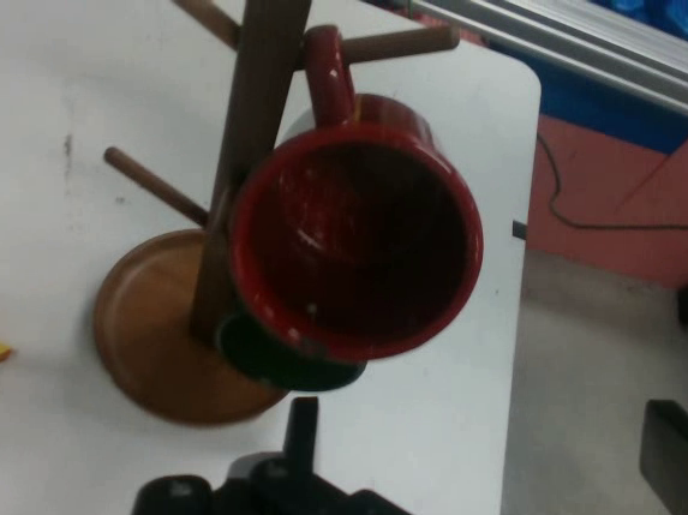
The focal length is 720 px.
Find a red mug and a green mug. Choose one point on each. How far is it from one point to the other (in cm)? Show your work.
Red mug: at (356, 234), depth ≈ 37.5 cm
Green mug: at (286, 361), depth ≈ 43.8 cm
Difference in the image plane ≈ 8.4 cm
Depth difference = 43.8 - 37.5 = 6.3 cm
Total distance = √(difference in the image plane² + depth difference²) = √(8.4² + 6.3²) = 10.5 cm
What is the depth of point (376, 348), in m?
0.311
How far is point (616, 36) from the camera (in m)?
0.928
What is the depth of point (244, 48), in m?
0.282
